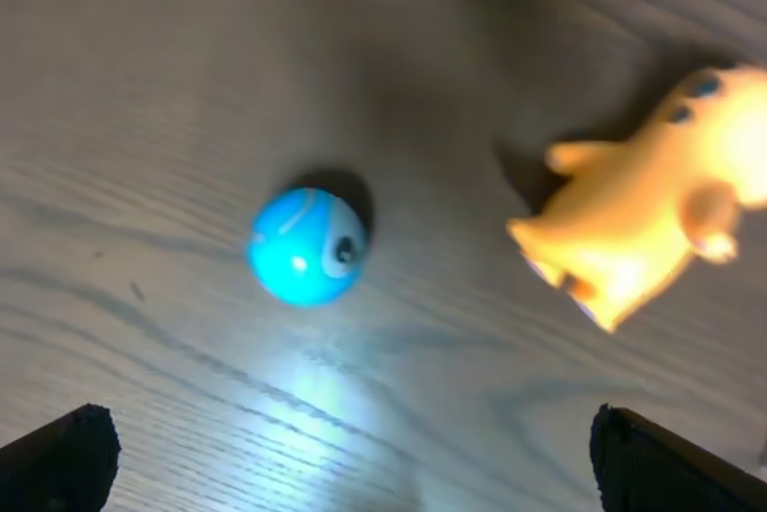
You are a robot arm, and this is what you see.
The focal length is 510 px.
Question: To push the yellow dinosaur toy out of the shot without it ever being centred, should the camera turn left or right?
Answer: left

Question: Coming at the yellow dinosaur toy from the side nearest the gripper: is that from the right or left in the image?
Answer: left

